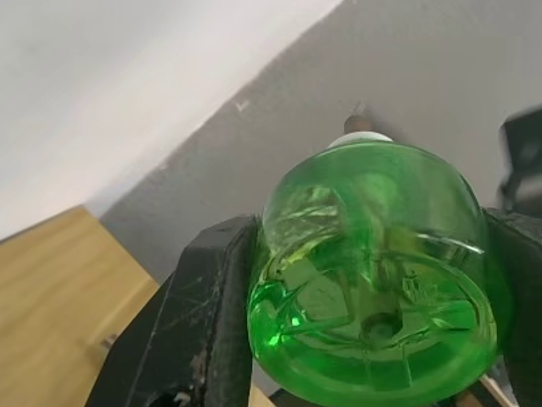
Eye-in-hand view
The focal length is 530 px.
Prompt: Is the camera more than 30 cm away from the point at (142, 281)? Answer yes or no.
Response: yes

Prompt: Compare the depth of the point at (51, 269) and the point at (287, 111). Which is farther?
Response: the point at (287, 111)

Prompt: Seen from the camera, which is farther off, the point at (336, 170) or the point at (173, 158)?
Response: the point at (173, 158)

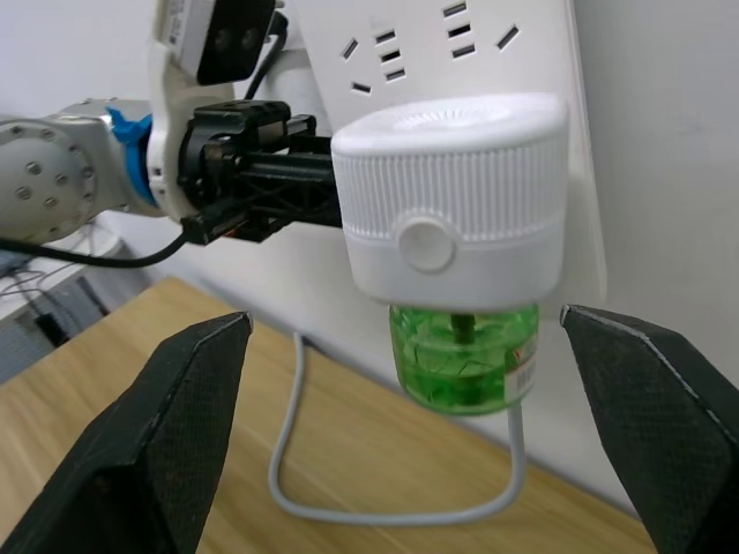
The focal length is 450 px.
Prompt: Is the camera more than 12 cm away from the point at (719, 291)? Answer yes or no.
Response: yes

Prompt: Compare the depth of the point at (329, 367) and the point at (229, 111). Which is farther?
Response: the point at (329, 367)

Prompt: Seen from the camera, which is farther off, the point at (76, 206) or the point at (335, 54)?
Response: the point at (76, 206)

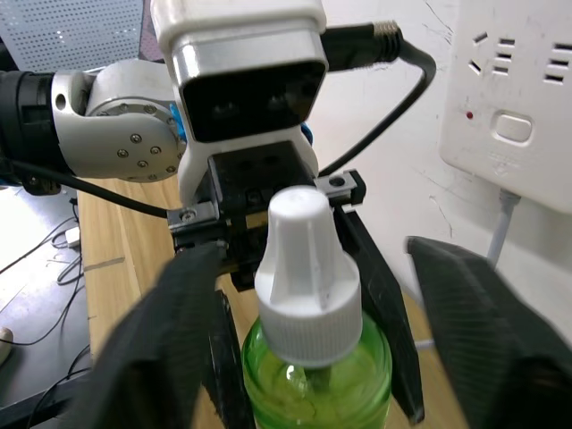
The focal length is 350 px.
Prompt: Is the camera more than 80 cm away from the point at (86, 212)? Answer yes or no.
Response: no

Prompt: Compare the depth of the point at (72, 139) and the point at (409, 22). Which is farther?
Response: the point at (409, 22)

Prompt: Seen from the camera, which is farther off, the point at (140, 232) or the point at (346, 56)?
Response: the point at (140, 232)

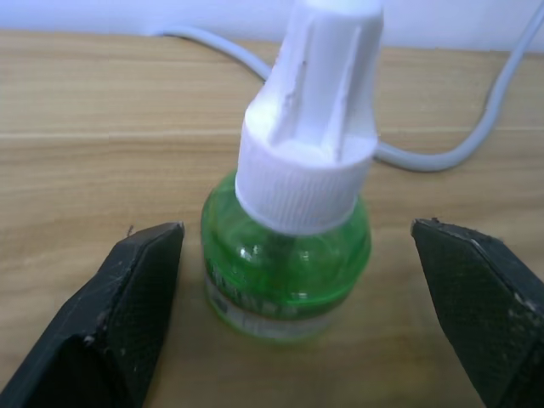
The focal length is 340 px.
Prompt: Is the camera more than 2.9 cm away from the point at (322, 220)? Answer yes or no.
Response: yes

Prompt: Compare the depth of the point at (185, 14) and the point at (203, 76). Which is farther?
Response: the point at (185, 14)

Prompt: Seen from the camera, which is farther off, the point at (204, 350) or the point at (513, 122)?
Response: the point at (513, 122)

